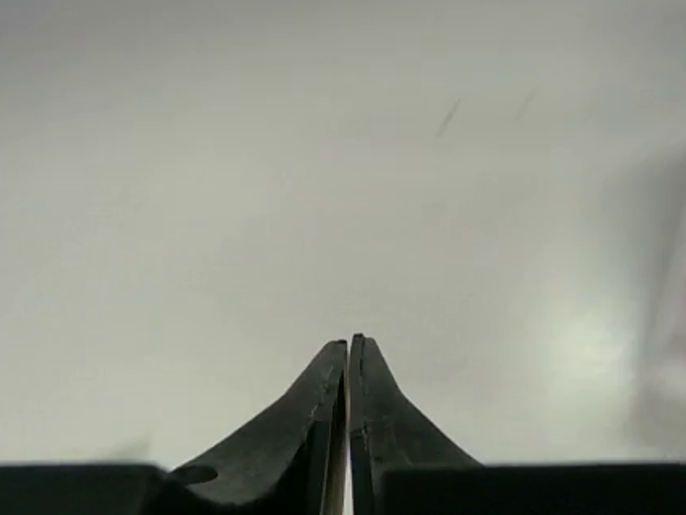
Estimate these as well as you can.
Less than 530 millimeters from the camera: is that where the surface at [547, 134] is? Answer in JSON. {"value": true}
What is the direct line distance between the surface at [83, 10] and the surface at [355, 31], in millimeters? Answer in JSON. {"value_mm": 244}
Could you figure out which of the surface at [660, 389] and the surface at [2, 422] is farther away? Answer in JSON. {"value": "surface at [2, 422]"}
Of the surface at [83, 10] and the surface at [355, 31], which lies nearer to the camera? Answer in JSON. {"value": "surface at [355, 31]"}
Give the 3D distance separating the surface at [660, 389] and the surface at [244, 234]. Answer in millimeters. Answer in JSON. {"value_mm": 239}
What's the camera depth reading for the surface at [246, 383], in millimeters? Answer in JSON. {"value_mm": 348}
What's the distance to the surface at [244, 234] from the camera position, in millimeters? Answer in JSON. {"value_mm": 385}
